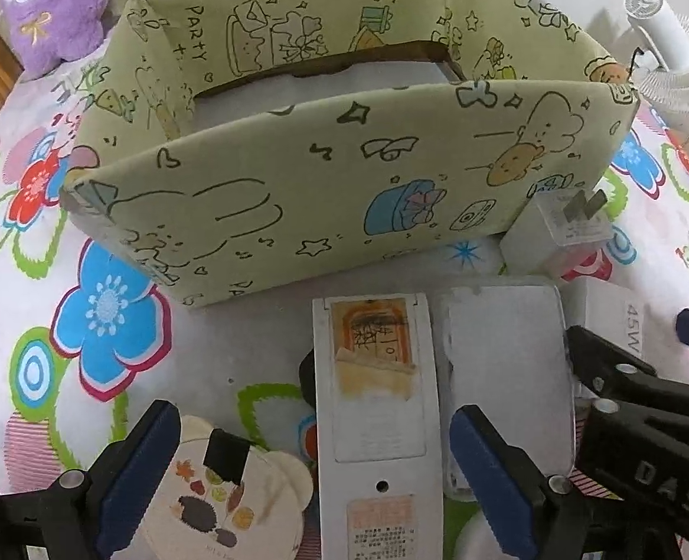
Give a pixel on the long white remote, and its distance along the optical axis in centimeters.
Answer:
(374, 448), 11.6 centimeters

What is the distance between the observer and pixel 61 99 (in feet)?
0.806

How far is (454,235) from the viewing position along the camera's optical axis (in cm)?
16.3

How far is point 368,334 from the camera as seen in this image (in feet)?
0.432

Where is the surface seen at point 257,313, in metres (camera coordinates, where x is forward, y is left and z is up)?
(0.163, 0.040, -0.015)

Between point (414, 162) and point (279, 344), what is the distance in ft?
0.321

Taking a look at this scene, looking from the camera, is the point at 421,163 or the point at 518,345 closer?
the point at 421,163

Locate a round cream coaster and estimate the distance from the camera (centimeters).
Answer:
(227, 513), 12.1 centimeters

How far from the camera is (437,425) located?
0.119 m

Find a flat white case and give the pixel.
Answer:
(508, 365)

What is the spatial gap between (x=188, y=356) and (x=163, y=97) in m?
0.126

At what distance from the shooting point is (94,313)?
6.42 inches

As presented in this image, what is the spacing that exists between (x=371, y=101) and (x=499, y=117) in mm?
40

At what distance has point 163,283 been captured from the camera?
0.426ft

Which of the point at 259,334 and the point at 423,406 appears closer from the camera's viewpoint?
the point at 423,406

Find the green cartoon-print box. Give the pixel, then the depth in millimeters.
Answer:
[353, 140], 88 millimeters

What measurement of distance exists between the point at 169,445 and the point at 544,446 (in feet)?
0.436

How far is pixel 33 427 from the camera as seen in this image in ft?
0.447

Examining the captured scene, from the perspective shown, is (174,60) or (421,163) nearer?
(421,163)

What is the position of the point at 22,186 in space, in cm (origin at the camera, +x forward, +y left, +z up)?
(20.4, 26.1, 8.5)

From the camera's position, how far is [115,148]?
0.091 m
